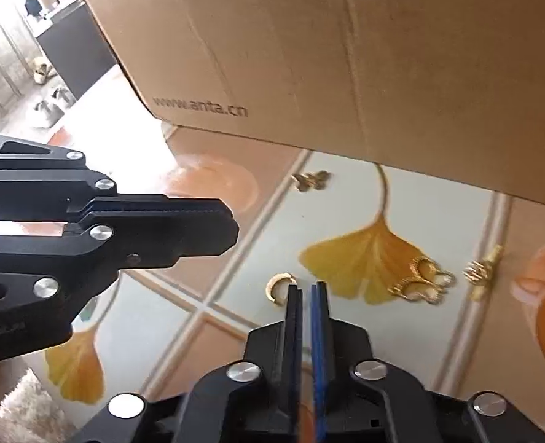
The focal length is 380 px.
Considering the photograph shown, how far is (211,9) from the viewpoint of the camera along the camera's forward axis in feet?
0.47

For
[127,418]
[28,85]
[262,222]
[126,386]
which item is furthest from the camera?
[28,85]

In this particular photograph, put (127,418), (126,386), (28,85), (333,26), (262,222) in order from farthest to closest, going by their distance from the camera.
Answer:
(28,85) → (262,222) → (126,386) → (333,26) → (127,418)

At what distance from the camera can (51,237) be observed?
0.346ft

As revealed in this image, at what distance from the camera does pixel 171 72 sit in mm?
201

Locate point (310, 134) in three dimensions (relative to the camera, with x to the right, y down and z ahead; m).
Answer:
(0.019, -0.044, 0.186)

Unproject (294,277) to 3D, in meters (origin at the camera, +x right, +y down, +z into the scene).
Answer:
(0.009, 0.023, 0.157)

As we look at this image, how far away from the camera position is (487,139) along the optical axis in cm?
13.0

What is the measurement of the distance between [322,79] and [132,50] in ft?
0.41

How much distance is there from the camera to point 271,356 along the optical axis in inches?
3.73

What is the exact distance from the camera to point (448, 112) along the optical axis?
0.13m

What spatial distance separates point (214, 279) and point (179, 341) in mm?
32

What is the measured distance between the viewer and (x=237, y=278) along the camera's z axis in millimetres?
165

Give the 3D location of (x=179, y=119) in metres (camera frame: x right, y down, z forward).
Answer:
(-0.063, -0.067, 0.240)

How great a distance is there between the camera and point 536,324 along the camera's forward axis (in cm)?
11.2

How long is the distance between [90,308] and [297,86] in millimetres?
151

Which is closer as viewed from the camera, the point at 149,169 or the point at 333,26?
the point at 333,26

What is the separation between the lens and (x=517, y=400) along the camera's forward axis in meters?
0.10

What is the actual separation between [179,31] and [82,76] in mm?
1418

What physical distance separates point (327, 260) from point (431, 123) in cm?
7.2

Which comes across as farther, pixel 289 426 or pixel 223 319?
pixel 223 319

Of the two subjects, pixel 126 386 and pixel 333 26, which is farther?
pixel 126 386

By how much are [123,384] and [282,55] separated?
0.16 meters
